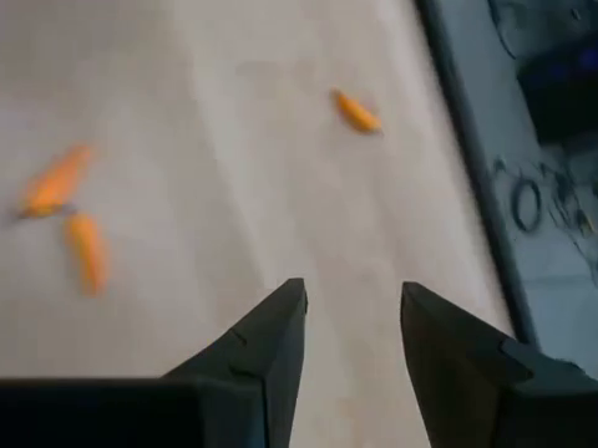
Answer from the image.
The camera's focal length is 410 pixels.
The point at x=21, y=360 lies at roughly 24.2 cm from the camera.
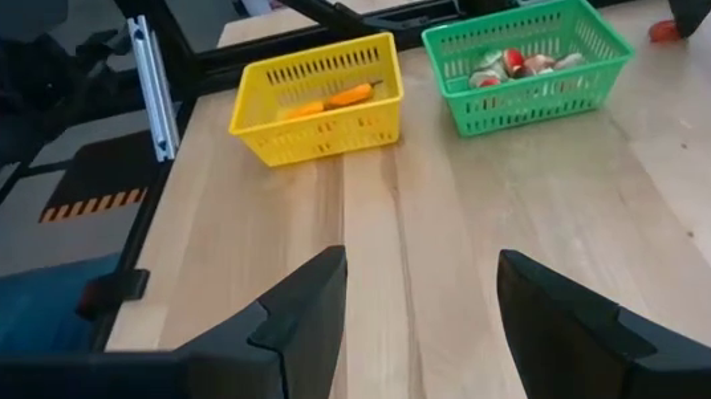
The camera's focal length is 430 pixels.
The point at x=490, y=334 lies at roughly 26.2 cm from the camera.
